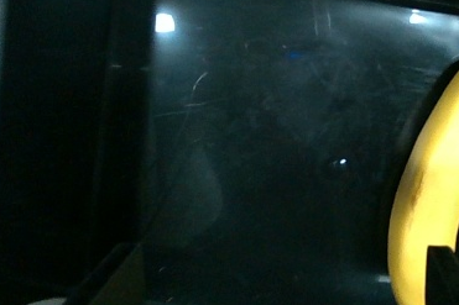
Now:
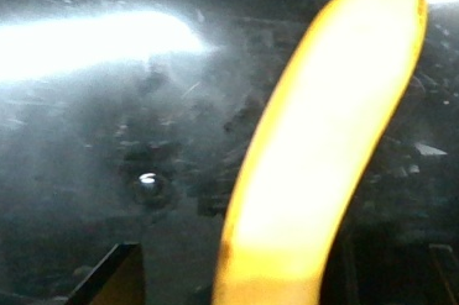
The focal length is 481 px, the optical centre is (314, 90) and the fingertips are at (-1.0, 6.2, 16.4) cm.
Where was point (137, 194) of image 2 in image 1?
[331, 171]
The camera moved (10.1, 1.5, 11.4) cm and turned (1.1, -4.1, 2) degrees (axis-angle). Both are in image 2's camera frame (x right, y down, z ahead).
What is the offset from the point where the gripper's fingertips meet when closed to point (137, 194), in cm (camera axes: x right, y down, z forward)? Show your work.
Match in image 1: (331, 171)
Lens distortion: small
Corrected for the turn = (331, 171) rotated by (-1.1, 4.1, -2) degrees = (369, 180)
Disparity in x = 369 - 137 = 232 px
Pixels from centre = 369 - 314 = 55 px
Depth = (focal length * move right - pixels from centre * move ahead) / disparity = (481 * 10.1 - 55 * 11.4) / 232 = (4858.1 - 627) / 232 = 4231.1 / 232 = 18.2 cm
Right of the camera = (x - centre x) * depth / focal length = (137 - 314) * 18.2 / 481 = -6.7 cm
Down from the camera = (y - centre y) * depth / focal length = (194 - 90) * 18.2 / 481 = 3.9 cm
Offset = (right, down, depth) - fingertips = (-6.7, 3.9, 18.2) - (-1.0, 6.2, 16.4) = (-5.7, -2.3, 1.8) cm
If I closed now, would that point be between the fingertips? no
